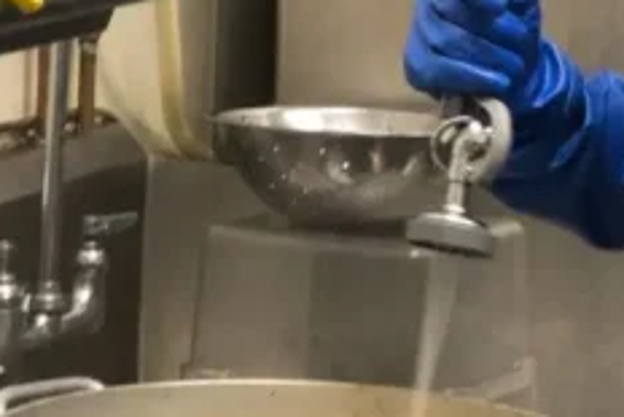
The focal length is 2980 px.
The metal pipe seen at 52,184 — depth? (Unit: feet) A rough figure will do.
11 feet.
